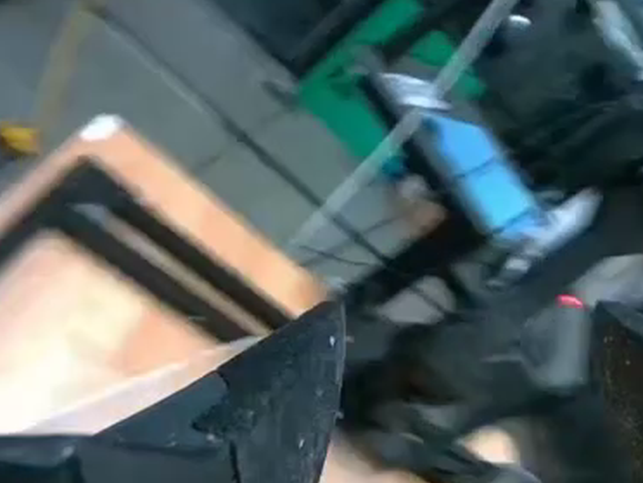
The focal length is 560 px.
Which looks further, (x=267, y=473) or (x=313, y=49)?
(x=313, y=49)

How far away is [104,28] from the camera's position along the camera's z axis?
2241 mm

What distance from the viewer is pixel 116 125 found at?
62.8 centimetres

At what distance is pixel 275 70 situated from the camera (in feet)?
10.461

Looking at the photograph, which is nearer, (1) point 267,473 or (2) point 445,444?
(1) point 267,473

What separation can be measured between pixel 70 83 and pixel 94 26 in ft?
1.293

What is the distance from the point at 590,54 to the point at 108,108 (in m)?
2.410

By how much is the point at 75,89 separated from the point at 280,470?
6.802 ft

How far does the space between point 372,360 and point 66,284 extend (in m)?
0.298

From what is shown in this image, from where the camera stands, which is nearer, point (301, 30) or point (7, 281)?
point (7, 281)

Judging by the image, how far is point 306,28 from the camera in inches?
125.36

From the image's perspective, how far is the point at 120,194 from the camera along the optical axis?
1.788ft

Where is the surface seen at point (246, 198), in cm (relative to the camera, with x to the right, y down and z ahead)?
(-28.2, -17.0, 225.9)

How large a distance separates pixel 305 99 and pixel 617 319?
10.407 feet

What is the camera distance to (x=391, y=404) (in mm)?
586

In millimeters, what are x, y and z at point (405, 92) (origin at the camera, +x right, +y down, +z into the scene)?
(151, -266, 984)

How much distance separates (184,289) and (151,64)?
2.010 metres

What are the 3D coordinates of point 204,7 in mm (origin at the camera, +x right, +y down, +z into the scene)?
(-592, -1212, 2991)

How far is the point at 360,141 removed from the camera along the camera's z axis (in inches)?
122.66

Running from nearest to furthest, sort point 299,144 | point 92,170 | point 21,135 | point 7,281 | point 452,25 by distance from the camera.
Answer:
1. point 7,281
2. point 92,170
3. point 452,25
4. point 21,135
5. point 299,144

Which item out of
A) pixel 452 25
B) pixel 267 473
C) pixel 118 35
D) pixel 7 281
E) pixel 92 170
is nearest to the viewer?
pixel 267 473

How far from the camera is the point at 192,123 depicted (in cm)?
230.2

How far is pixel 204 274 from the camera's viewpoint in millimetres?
581
